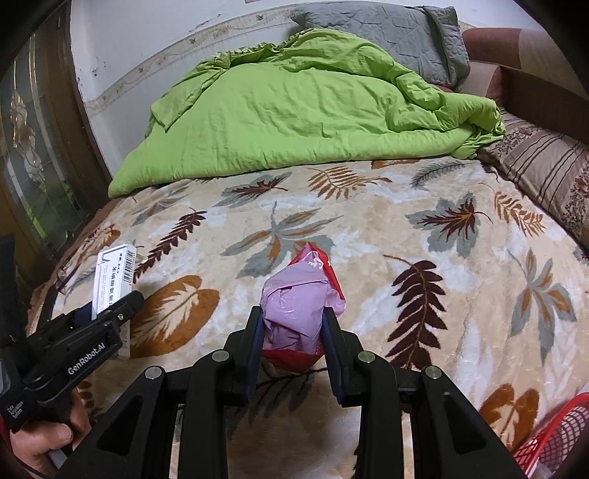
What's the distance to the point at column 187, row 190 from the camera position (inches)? around 19.9 inches
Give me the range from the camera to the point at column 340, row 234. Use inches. around 11.1 inches
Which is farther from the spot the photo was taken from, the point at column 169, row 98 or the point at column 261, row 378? the point at column 169, row 98
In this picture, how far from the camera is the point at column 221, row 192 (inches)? around 18.4 inches
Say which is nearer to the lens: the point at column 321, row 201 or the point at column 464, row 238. the point at column 464, row 238
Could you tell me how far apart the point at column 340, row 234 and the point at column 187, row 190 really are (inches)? around 16.2 inches
